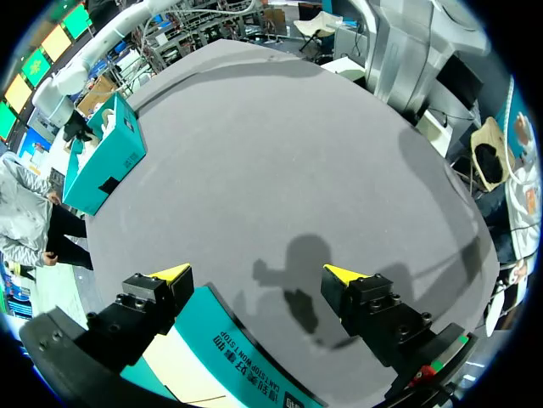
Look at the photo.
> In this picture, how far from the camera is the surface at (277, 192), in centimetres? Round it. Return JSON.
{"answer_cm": 33}
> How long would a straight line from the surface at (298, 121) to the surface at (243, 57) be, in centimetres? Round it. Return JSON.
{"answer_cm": 46}
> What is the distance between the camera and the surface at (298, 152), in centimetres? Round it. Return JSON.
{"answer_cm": 35}
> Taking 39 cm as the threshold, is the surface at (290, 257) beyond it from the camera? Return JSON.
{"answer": false}
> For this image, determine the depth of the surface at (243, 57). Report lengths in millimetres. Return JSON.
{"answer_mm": 536}
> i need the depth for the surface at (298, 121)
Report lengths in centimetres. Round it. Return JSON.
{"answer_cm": 37}
